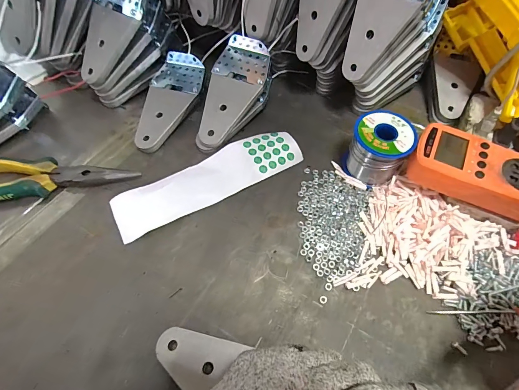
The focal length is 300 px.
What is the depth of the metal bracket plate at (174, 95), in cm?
38.9
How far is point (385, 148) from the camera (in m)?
0.31
